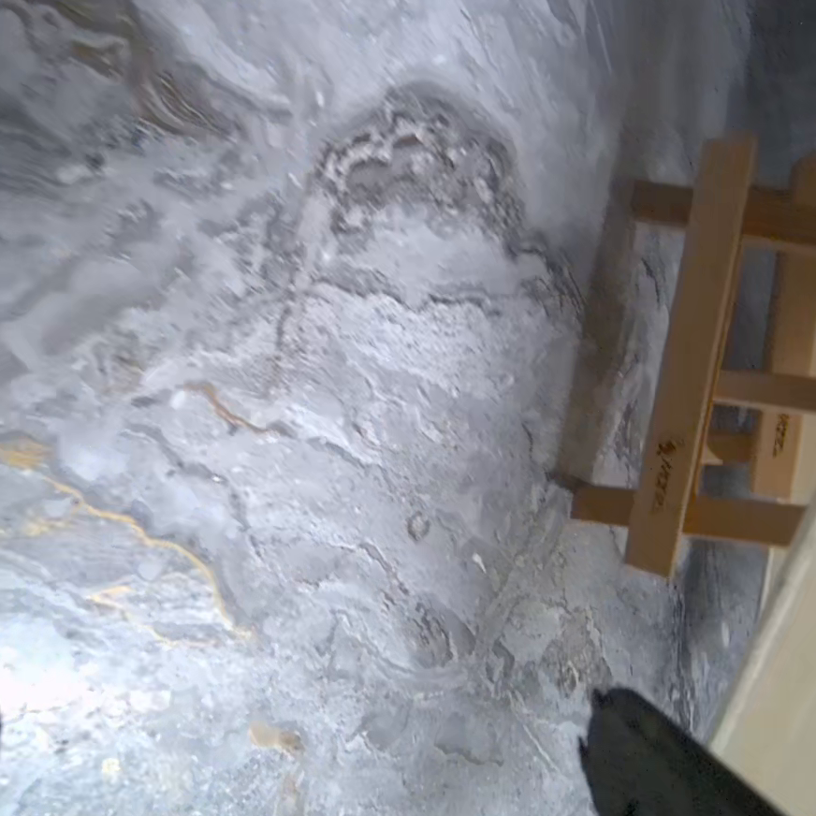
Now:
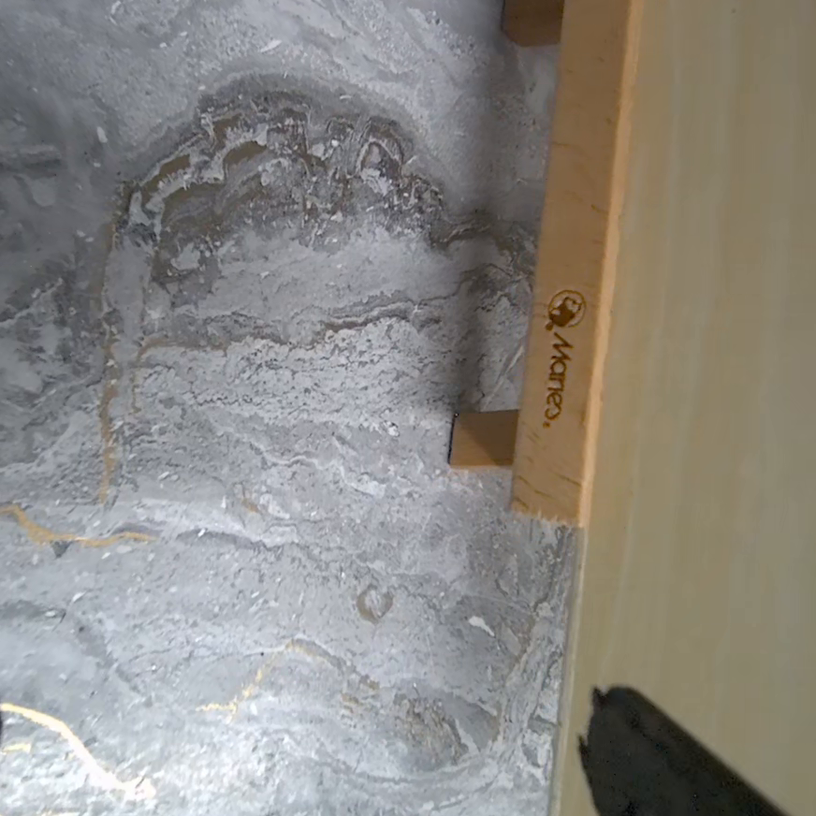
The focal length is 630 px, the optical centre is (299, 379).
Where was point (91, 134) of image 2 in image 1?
[313, 96]
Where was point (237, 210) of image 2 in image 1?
[393, 187]
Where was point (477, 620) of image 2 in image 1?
[478, 558]
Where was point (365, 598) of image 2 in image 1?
[413, 521]
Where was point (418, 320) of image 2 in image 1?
[487, 309]
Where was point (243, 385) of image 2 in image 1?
[371, 329]
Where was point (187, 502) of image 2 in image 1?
[319, 413]
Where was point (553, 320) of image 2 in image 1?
moved
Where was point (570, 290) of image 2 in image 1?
moved
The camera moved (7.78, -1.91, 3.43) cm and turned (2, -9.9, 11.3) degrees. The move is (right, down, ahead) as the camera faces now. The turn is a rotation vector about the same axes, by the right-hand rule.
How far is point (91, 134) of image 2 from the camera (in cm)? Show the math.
Same point in image 1: (313, 96)
Lens distortion: small, but non-square pixels can throw off triangulation
Depth by eye ≈ 16.6 cm
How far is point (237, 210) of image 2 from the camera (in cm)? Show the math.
Same point in image 1: (393, 187)
Lens distortion: small, but non-square pixels can throw off triangulation
Depth by eye ≈ 18.6 cm
